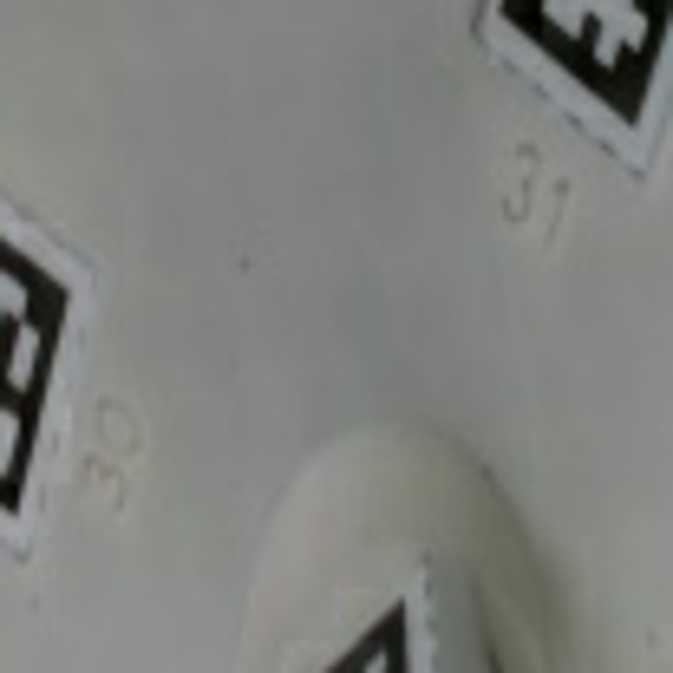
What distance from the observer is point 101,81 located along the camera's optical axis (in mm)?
134

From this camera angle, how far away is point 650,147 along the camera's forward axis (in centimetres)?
13.4

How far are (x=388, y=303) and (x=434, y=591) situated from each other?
0.115ft

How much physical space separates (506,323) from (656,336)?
20 millimetres

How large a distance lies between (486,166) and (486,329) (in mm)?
12

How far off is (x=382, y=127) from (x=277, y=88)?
0.01 meters

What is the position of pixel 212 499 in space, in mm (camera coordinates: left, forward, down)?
(17, 142, 13)

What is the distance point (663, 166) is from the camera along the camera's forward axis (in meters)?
0.13

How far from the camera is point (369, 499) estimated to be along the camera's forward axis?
0.13 metres

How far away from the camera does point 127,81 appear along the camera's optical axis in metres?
0.13

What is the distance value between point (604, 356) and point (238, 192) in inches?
1.98

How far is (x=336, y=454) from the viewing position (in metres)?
0.14

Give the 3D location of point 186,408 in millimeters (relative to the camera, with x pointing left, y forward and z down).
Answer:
(20, 140, 5)

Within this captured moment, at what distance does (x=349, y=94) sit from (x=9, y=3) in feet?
0.14

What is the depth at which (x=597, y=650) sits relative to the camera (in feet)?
0.47

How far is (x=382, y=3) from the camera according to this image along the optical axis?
0.13 metres

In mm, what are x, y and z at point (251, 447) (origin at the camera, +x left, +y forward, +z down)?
(12, 140, 9)

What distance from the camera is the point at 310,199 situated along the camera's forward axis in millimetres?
136
